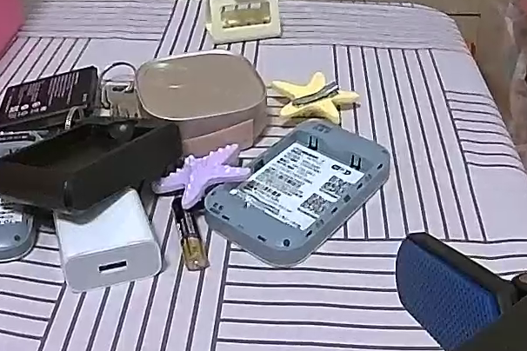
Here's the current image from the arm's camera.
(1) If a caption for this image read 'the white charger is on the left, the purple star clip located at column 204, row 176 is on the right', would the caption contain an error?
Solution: No
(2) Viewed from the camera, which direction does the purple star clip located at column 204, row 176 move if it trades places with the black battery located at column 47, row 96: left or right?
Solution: Left
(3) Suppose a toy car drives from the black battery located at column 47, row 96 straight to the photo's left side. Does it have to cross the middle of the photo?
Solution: No
